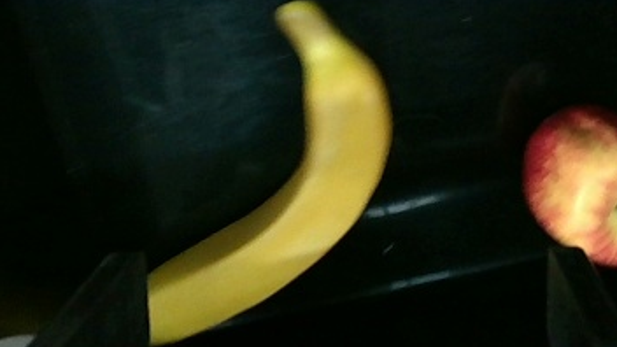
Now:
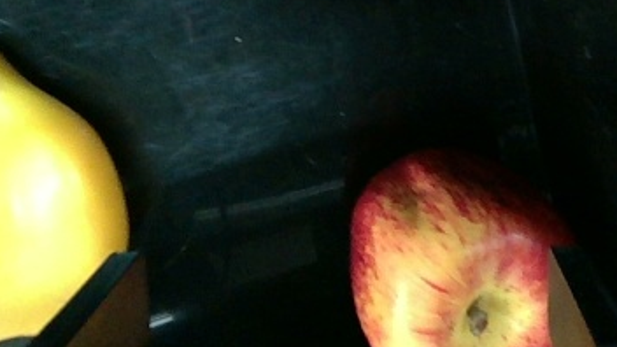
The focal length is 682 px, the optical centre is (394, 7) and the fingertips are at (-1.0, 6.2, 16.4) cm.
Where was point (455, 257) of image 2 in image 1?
out of view
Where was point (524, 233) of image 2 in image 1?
out of view
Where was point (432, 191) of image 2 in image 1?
[595, 128]
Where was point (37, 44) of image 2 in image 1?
[338, 11]
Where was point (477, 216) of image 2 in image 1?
out of view
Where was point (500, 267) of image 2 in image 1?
out of view
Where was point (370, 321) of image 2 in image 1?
[548, 208]
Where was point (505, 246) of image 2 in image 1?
out of view
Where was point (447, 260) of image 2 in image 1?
[613, 169]
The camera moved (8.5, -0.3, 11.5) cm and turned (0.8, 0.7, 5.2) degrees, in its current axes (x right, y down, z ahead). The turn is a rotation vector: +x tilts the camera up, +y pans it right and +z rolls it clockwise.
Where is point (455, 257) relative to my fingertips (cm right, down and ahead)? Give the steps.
Match in image 1: out of view, so can't triangulate
Depth by eye ~ 18.9 cm
Right of the camera = (x - centre x) * depth / focal length = (455 - 394) * 18.9 / 682 = 1.7 cm
Down from the camera = (y - centre y) * depth / focal length = (257 - 7) * 18.9 / 682 = 6.9 cm
From the fingertips = (right, down, depth) - fingertips = (1.7, 6.9, 18.9) - (-1.0, 6.2, 16.4) = (2.7, 0.7, 2.5) cm
Between the fingers? no
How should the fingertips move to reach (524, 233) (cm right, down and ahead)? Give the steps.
Match in image 1: out of view, so can't triangulate
Depth by eye ~ 19.4 cm
Right of the camera = (x - centre x) * depth / focal length = (524 - 394) * 19.4 / 682 = 3.7 cm
Down from the camera = (y - centre y) * depth / focal length = (233 - 7) * 19.4 / 682 = 6.4 cm
From the fingertips = (right, down, depth) - fingertips = (3.7, 6.4, 19.4) - (-1.0, 6.2, 16.4) = (4.7, 0.2, 3.0) cm
Between the fingers? no
